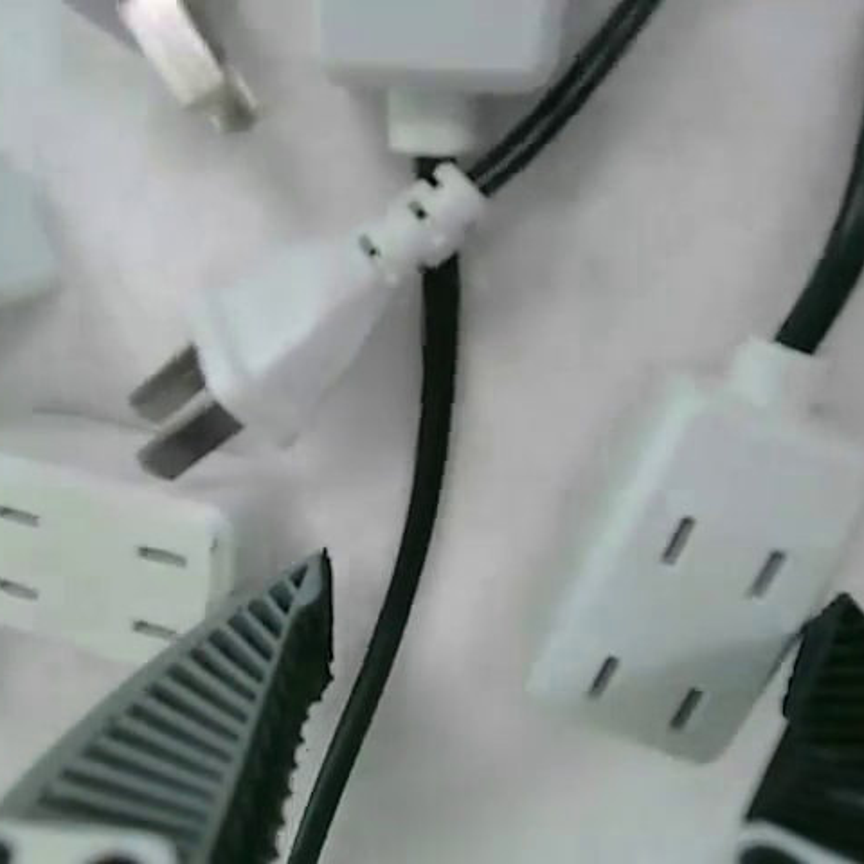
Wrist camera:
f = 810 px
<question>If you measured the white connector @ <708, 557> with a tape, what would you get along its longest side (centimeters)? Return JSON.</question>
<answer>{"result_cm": 5.8}</answer>
